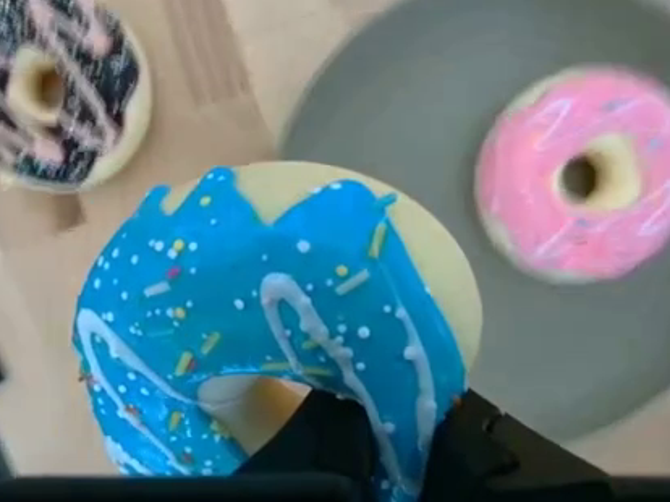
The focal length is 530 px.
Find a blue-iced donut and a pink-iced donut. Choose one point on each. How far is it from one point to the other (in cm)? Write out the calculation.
Blue-iced donut: at (279, 334), depth ~ 8.3 cm
Pink-iced donut: at (591, 175), depth ~ 21.5 cm
Offset in the image plane ~ 12.7 cm
Depth offset = 21.5 - 8.3 = 13.2 cm
Total distance = sqrt(offset in the image plane**2 + depth offset**2) = sqrt(12.7**2 + 13.2**2) = 18.3 cm
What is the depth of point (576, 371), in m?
0.238
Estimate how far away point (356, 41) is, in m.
0.221
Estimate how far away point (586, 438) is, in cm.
25.2
